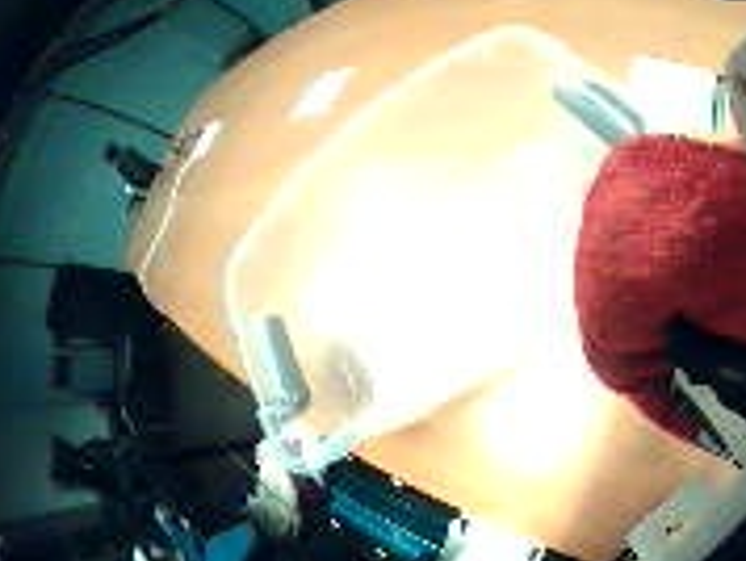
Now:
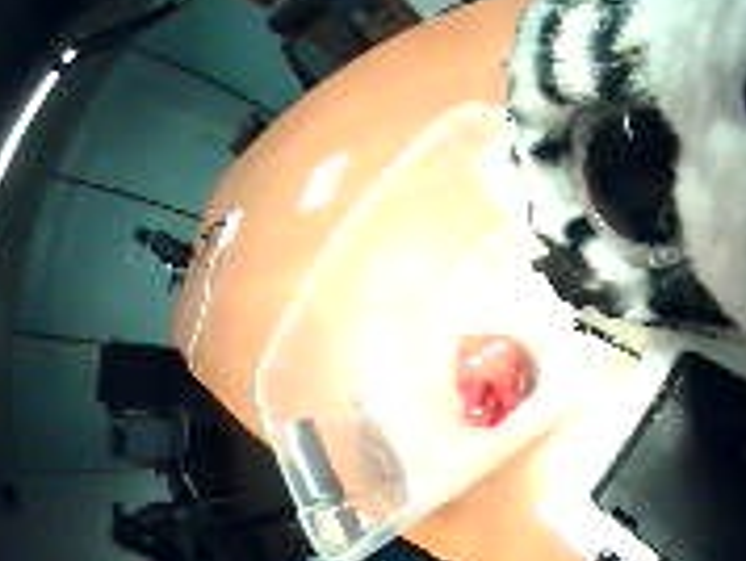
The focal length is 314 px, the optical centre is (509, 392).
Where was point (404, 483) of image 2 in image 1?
[371, 394]
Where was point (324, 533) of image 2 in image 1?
[284, 434]
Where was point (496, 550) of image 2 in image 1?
[465, 473]
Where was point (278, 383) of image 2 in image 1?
[250, 277]
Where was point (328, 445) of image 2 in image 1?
[296, 346]
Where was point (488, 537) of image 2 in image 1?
[457, 460]
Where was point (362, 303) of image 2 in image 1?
[357, 199]
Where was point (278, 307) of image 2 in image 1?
[249, 214]
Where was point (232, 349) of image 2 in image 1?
[191, 261]
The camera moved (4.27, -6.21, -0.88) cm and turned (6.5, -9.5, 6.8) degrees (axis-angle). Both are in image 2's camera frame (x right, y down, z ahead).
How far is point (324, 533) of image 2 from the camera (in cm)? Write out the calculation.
Same point in image 1: (284, 434)
Lens distortion: too large to triangulate
Depth ≈ 31.6 cm
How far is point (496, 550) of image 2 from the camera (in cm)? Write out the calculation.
Same point in image 1: (465, 473)
Lens distortion: too large to triangulate
Depth ≈ 41.0 cm
